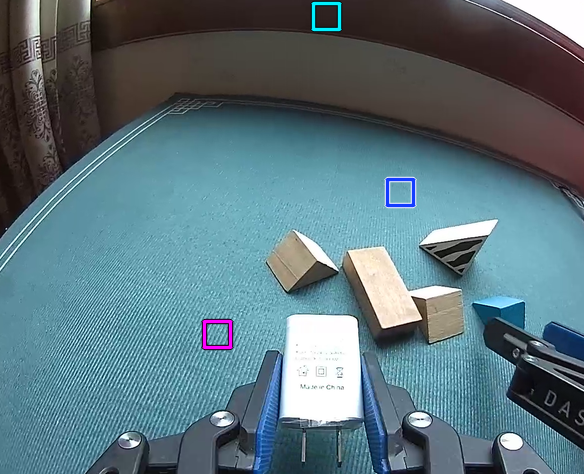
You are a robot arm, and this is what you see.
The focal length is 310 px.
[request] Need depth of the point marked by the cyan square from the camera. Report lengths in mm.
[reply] ~376 millimetres
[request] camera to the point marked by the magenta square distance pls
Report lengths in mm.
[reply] ~159 millimetres
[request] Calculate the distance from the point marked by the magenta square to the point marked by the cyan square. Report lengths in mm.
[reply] ~449 millimetres
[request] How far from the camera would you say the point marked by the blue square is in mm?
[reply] ~282 millimetres
